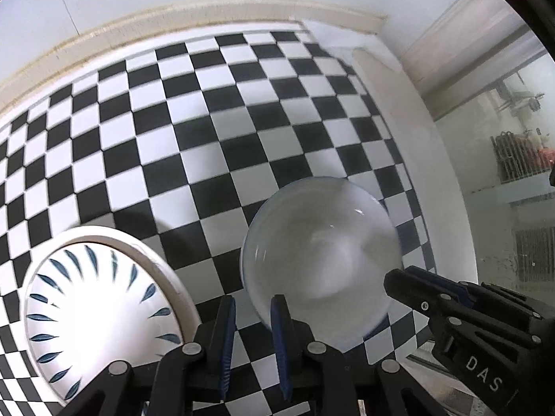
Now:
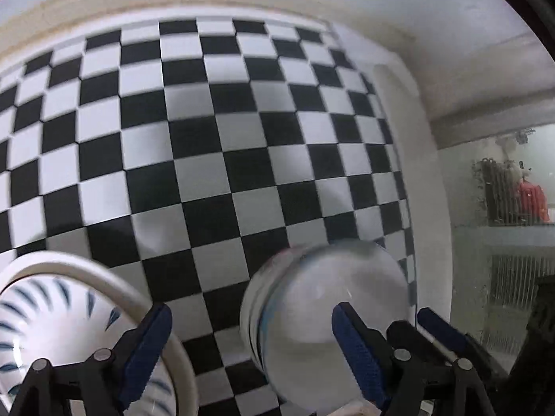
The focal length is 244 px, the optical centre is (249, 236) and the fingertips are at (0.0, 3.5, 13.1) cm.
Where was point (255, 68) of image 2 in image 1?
[240, 72]
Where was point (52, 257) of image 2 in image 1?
[89, 231]
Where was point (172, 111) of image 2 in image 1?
[174, 117]
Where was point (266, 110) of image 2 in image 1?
[252, 103]
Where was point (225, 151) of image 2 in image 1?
[221, 140]
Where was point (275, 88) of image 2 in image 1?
[259, 85]
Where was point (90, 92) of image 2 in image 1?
[107, 111]
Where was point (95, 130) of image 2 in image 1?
[116, 139]
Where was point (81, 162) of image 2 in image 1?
[106, 164]
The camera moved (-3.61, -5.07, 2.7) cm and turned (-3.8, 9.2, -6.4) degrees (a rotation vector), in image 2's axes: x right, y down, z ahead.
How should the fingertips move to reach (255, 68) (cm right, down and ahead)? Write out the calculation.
Match in image 1: (240, 72)
Lens distortion: significant, but it mostly cancels in the depth
With the camera's turn undone = (240, 72) rotated by (3.8, -9.2, 6.4) degrees = (219, 43)
Parallax in x = 219 − 255 = -36 px
Pixels from centre = 219 − 249 = -30 px
Depth = (focal length × move right − pixels from centre × move ahead) / parallax = (244 × (-3.61) − (-30) × 2.7) / (-36) = (-880.84 − (-81)) / (-36) = -799.84 / (-36) = 22.2 cm
Right of the camera ≈ 0.6 cm
Down from the camera ≈ -18.5 cm
Offset = (right, down, depth) − fingertips = (0.6, -18.5, 22.2) − (0.0, 3.5, 13.1) = (0.6, -22.0, 9.1) cm
Between the fingers? no
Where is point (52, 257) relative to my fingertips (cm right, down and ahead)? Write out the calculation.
Match in image 1: (89, 231)
Lens distortion: too large to triangulate
Estimated depth ≈ 13.1 cm
Right of the camera ≈ -14.1 cm
Down from the camera ≈ 1.5 cm
Offset = (right, down, depth) − fingertips = (-14.1, 1.5, 13.1) − (0.0, 3.5, 13.1) = (-14.1, -2.0, 0.0) cm
Between the fingers? no
